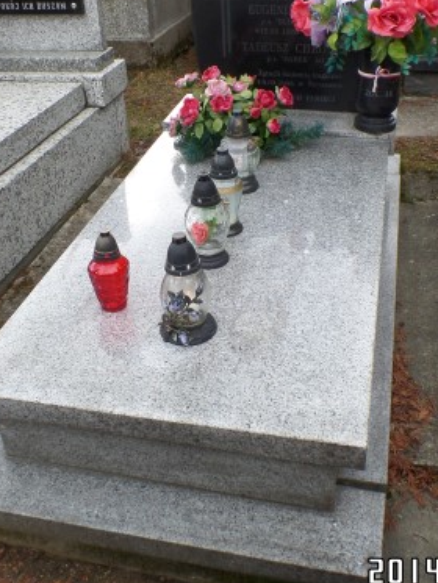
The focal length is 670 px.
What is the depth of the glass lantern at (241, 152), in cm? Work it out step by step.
Opposite edges: (229, 116), (257, 190)
True size ≈ 25.6 cm
Size in pixels = √((257 − 229)² + (190 − 116)²) = 79 px
Distance from the camera = focal length × true size ÷ size in pixels = 670 × 25.6 ÷ 79 = 217.1 cm
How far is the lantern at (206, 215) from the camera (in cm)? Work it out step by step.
Opposite edges: (205, 173), (206, 269)
True size ≈ 26.1 cm
Size in pixels = √((206 − 205)² + (269 − 173)²) = 96 px
Distance from the camera = focal length × true size ÷ size in pixels = 670 × 26.1 ÷ 96 = 182.2 cm
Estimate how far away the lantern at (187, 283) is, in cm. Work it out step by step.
Opposite edges: (183, 233), (182, 346)
True size ≈ 26.5 cm
Size in pixels = √((183 − 182)² + (346 − 233)²) = 113 px
Distance from the camera = focal length × true size ÷ size in pixels = 670 × 26.5 ÷ 113 = 157.1 cm
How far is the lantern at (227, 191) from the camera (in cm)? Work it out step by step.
Opposite edges: (217, 149), (241, 231)
True size ≈ 25.0 cm
Size in pixels = √((241 − 217)² + (231 − 149)²) = 85 px
Distance from the camera = focal length × true size ÷ size in pixels = 670 × 25.0 ÷ 85 = 197.1 cm
